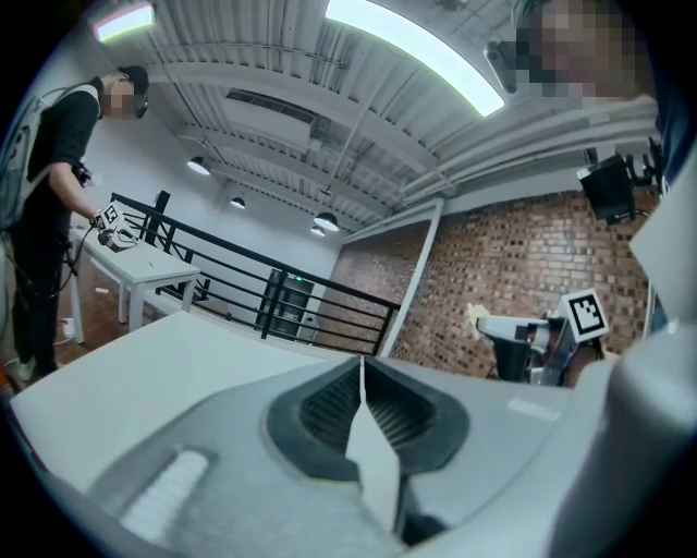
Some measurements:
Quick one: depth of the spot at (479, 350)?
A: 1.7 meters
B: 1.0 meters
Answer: B: 1.0 meters
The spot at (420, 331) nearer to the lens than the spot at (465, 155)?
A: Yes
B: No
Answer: B: No
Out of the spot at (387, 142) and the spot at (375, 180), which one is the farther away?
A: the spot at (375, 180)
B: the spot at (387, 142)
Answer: A: the spot at (375, 180)
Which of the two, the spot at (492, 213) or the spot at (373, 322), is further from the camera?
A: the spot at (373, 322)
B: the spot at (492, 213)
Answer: A: the spot at (373, 322)
